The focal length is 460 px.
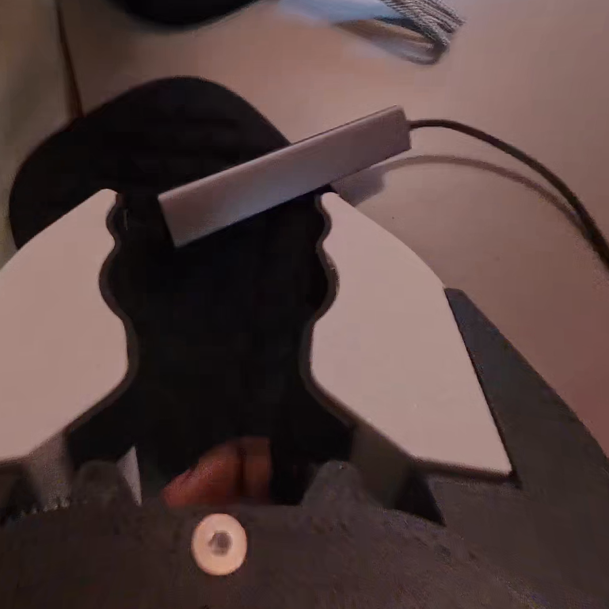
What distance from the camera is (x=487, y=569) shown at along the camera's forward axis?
0.058 metres

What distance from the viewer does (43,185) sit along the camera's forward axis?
0.175 m

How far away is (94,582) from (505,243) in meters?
0.224

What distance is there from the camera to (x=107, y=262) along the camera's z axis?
0.300ft

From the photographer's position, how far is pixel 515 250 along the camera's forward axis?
0.771ft

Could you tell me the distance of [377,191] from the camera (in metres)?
0.227

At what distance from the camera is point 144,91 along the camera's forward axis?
194mm

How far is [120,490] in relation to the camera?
0.195 feet

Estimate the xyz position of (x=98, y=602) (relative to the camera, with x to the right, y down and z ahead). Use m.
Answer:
(-0.021, 0.028, 0.048)

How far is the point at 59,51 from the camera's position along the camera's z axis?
20.6cm

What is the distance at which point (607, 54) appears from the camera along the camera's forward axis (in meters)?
0.281

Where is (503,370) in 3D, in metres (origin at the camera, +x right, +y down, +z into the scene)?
(0.031, 0.009, 0.085)

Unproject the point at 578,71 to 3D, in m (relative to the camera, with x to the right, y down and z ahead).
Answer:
(0.150, -0.134, 0.273)
